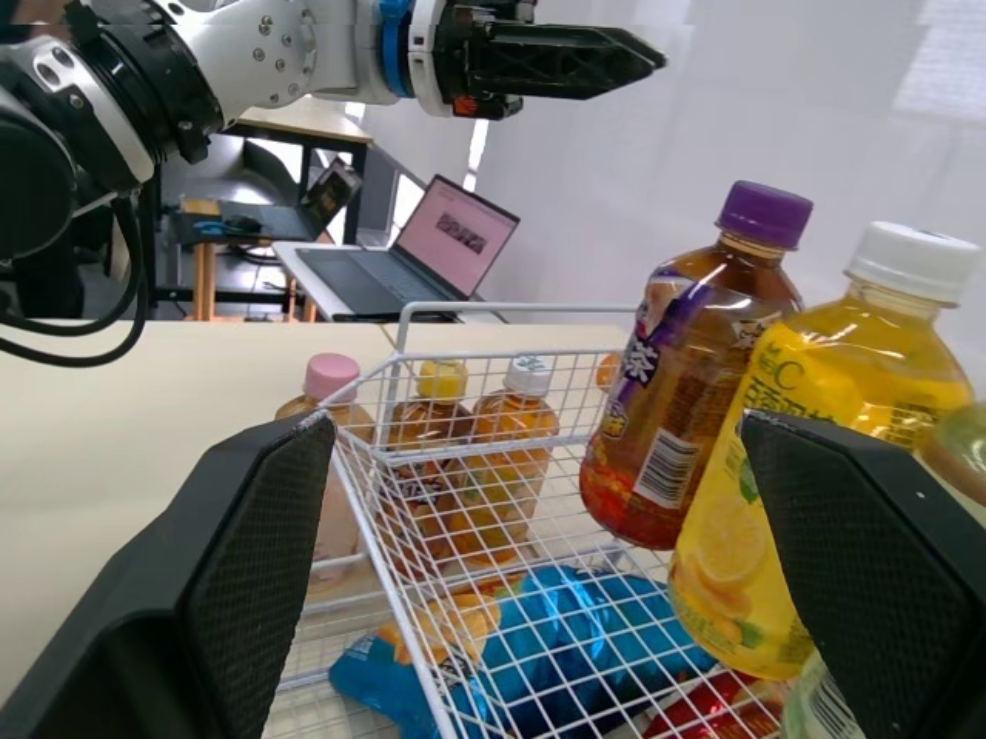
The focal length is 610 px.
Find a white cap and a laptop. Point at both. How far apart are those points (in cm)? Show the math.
White cap: pixel (909, 260), depth ≈ 16.9 cm
Laptop: pixel (456, 231), depth ≈ 126.9 cm
Offset across the image ≈ 33.9 cm
Depth offset = 126.9 - 16.9 = 110.0 cm
Total distance = sqrt(offset across the image^2 + depth offset^2) = sqrt(33.9^2 + 110.0^2) = 115.1 cm
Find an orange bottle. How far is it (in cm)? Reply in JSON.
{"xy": [330, 373], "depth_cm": 33.4}
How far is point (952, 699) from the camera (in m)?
0.060
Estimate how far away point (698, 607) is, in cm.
22.5
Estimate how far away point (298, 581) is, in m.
0.084
